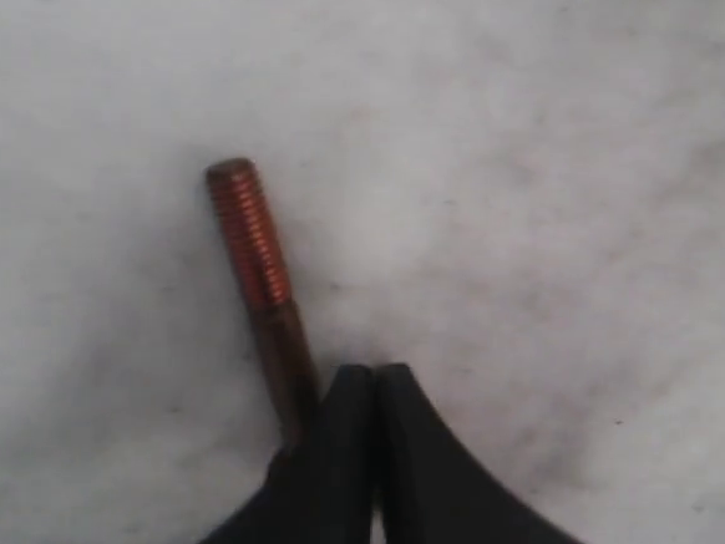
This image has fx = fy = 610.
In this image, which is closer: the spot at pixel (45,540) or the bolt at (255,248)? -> the bolt at (255,248)
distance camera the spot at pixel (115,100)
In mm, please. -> 102 mm
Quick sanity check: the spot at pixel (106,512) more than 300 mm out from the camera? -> no
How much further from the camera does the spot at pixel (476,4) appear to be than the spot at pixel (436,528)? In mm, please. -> 38 mm
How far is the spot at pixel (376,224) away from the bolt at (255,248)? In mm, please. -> 25 mm
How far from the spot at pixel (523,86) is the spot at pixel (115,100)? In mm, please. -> 73 mm
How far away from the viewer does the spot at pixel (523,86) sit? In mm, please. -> 114 mm
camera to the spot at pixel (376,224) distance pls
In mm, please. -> 119 mm
